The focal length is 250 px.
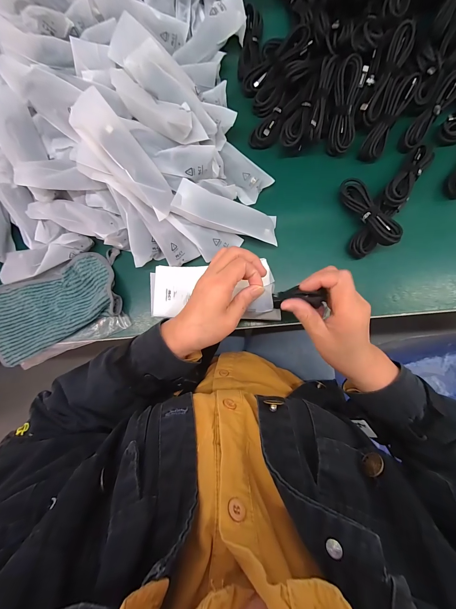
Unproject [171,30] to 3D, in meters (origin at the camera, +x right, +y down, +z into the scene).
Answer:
(-0.086, -0.418, 0.390)

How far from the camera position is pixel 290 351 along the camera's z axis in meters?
0.477

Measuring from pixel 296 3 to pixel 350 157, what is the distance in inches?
9.76

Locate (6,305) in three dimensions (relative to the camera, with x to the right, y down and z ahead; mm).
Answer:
(-366, 1, 421)

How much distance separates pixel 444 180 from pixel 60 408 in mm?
599

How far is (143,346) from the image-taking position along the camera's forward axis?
28.5 centimetres

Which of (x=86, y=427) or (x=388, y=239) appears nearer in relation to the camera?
(x=86, y=427)

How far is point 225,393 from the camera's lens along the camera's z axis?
0.877 feet

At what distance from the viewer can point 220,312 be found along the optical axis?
0.269 m

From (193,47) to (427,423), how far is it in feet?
1.985

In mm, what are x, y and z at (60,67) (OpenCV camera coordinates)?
(-238, -337, 363)

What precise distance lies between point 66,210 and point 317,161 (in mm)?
393

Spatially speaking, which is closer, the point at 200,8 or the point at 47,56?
the point at 47,56

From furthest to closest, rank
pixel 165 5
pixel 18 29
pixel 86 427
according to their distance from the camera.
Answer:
pixel 165 5 > pixel 18 29 > pixel 86 427

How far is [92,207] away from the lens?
1.264ft

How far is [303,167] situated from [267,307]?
0.257m

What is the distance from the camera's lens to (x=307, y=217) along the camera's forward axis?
15.82 inches

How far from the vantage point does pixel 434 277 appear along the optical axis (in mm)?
378

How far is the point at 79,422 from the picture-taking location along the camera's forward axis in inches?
11.09

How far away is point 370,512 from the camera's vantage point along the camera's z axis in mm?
184

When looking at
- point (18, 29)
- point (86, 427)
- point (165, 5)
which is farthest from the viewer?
point (165, 5)

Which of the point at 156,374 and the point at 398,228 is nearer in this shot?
the point at 156,374

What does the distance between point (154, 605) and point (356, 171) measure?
0.499 metres
